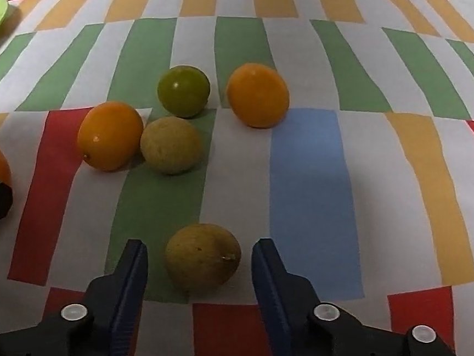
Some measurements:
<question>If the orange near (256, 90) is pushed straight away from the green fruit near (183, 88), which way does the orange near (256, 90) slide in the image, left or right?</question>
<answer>right</answer>
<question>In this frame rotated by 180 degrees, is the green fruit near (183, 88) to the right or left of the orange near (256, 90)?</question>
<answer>right</answer>
